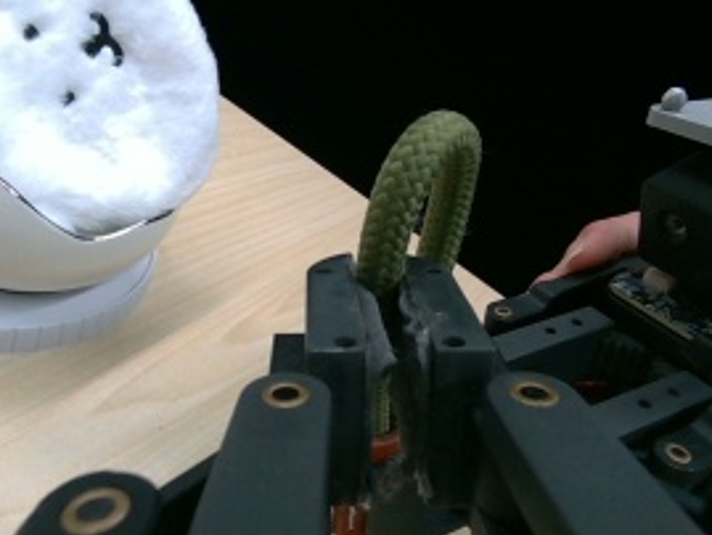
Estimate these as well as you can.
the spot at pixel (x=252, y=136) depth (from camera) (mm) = 549
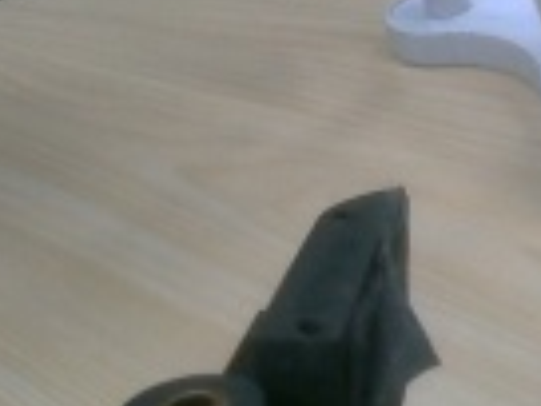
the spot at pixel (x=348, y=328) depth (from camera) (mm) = 75
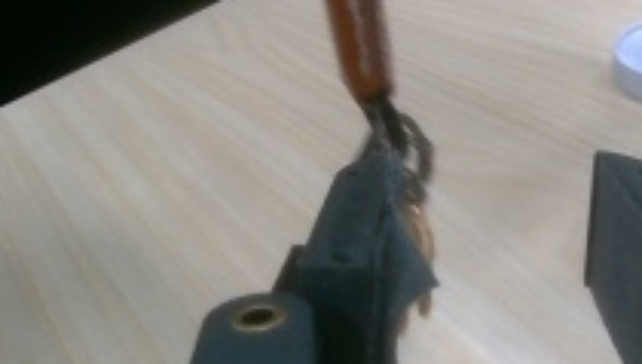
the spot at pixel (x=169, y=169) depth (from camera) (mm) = 365
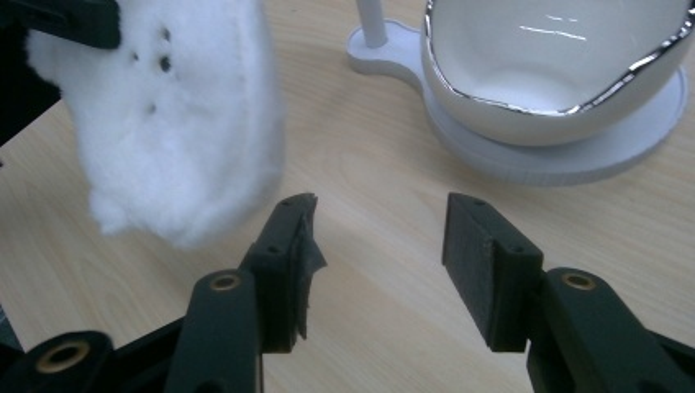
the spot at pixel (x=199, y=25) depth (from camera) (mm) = 140
